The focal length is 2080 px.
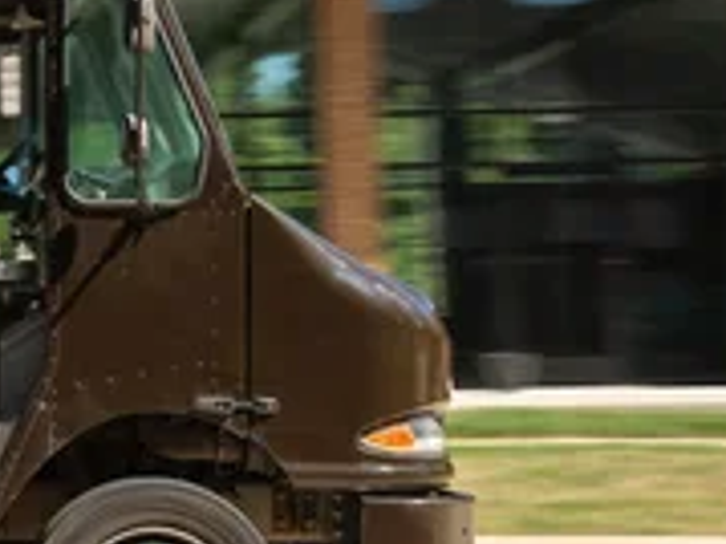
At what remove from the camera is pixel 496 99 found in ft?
66.1

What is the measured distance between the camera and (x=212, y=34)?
751 inches

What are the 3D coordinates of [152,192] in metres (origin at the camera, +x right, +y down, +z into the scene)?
(-0.67, -0.25, 6.65)

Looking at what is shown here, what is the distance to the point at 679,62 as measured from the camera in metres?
20.5

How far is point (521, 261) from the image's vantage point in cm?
2046

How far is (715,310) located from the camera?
822 inches

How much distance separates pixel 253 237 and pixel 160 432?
2.39 ft

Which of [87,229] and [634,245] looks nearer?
[87,229]

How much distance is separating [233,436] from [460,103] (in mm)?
13418

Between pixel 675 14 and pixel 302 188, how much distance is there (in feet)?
13.2

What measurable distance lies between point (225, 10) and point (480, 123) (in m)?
2.75

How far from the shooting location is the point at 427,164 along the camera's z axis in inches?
789

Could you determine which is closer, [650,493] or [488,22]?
[650,493]

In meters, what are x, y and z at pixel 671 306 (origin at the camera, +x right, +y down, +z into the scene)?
(2.95, 0.32, 20.84)

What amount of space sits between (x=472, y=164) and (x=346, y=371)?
44.3 ft

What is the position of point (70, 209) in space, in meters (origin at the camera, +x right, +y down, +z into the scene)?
(-0.93, -0.20, 6.62)

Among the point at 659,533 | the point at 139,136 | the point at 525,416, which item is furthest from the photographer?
the point at 525,416

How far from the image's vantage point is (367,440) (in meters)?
6.82

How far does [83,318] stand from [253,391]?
1.96 ft

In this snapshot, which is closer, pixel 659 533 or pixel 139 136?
pixel 139 136

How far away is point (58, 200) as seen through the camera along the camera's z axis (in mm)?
6625

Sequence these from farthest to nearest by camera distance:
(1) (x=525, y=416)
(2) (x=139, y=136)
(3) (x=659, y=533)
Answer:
(1) (x=525, y=416)
(3) (x=659, y=533)
(2) (x=139, y=136)

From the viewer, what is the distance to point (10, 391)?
6.85 meters
